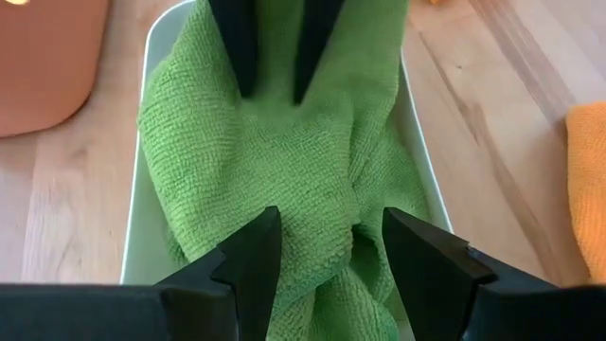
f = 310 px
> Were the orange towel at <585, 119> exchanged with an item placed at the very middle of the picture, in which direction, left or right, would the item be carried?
right
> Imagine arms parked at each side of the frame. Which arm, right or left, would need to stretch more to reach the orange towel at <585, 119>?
left
